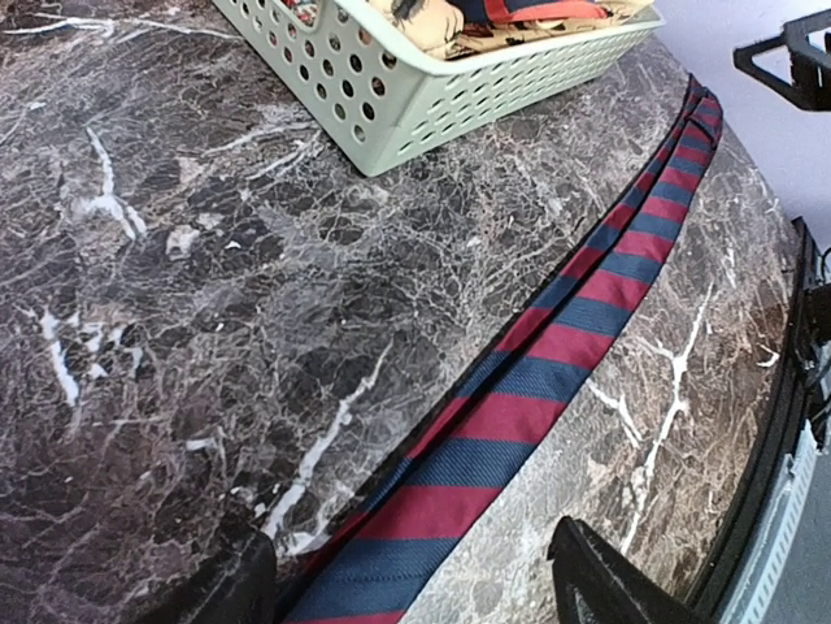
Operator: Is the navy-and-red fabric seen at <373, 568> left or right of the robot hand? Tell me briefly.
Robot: Left, no doubt.
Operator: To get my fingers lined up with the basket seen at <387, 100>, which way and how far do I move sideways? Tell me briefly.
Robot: 1.0 cm left, approximately.
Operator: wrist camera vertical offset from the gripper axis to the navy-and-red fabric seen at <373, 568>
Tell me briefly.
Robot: Roughly 5.5 cm down.
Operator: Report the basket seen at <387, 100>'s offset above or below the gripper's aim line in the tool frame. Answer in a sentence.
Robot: It's 9.7 cm up.
